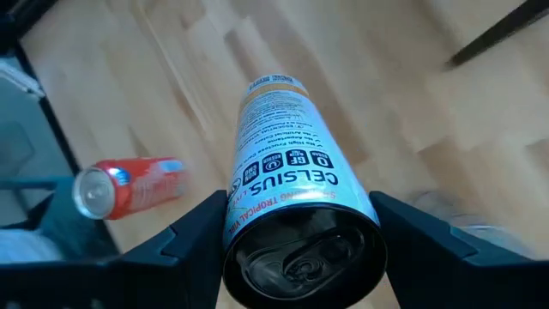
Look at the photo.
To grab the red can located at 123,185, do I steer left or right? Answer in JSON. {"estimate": "left"}
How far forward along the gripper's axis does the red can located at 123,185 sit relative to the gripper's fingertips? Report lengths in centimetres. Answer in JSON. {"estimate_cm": 16.3}
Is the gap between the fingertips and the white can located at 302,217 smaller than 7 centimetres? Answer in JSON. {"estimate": true}
